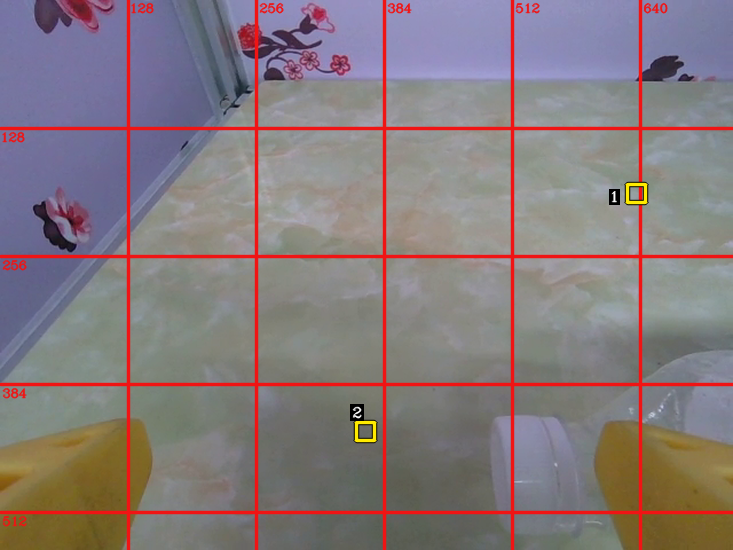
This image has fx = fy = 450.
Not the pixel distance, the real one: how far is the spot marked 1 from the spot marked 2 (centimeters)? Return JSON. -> {"value_cm": 20.8}
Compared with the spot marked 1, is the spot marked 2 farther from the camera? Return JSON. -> {"value": false}
